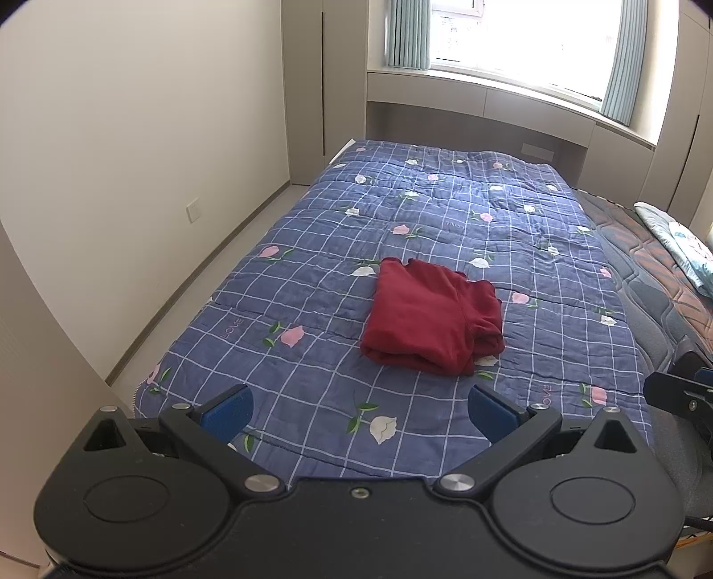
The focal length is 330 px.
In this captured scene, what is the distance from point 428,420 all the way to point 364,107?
1829 millimetres

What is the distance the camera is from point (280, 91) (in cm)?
172.0

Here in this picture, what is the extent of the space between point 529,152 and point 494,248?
69.17 inches

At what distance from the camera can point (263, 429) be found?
46.6cm

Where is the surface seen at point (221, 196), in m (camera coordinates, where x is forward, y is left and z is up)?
(1.555, 0.721, 0.581)

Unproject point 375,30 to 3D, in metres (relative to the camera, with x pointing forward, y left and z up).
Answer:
(1.476, -0.089, 1.649)

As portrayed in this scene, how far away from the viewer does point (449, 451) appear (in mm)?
440

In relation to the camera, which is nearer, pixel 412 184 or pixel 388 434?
pixel 388 434

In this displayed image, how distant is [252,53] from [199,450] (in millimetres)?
1953

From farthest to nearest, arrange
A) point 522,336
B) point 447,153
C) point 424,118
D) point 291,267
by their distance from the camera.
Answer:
point 424,118 → point 447,153 → point 291,267 → point 522,336

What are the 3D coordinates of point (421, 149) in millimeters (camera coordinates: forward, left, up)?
(1348, -267, 702)

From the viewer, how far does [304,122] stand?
1.87 metres

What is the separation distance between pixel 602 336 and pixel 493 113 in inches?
58.75

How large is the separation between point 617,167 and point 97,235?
2582mm

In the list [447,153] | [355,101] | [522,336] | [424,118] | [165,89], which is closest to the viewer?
[522,336]

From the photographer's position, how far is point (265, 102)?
1.63 meters

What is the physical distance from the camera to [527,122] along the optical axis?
1489mm

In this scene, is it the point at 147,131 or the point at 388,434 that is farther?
the point at 147,131

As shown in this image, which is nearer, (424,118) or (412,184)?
(412,184)

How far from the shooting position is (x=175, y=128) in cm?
109.7

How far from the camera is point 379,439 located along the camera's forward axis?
1.514ft

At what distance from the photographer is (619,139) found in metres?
1.30

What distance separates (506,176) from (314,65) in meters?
1.32
